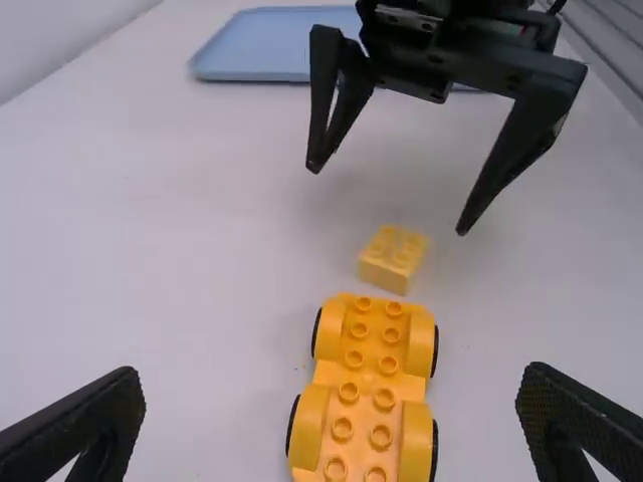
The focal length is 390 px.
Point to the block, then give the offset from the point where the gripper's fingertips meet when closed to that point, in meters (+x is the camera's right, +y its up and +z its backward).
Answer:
[393, 258], offset (0.038, 0.026, -0.142)

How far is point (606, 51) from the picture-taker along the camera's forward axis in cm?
46.9

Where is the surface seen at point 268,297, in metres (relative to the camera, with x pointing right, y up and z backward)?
(-0.038, -0.032, -0.241)

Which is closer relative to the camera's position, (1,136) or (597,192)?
(597,192)

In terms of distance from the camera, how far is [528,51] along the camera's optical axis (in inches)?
6.80

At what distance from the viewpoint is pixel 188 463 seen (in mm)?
176

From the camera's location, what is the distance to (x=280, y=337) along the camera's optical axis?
8.71 inches

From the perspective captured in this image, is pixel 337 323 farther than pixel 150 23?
No

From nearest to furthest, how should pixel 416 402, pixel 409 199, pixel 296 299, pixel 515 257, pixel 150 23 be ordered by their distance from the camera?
1. pixel 416 402
2. pixel 296 299
3. pixel 515 257
4. pixel 409 199
5. pixel 150 23

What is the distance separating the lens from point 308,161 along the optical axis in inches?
9.25

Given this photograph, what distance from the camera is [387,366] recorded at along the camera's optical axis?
18.5 centimetres

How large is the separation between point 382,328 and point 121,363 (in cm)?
14.2

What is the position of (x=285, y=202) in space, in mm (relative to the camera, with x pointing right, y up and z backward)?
(-34, 33, -304)

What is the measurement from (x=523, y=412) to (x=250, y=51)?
538 millimetres

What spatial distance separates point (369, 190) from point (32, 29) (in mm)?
489

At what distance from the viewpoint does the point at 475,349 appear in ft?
0.704

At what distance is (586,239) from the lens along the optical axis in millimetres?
273
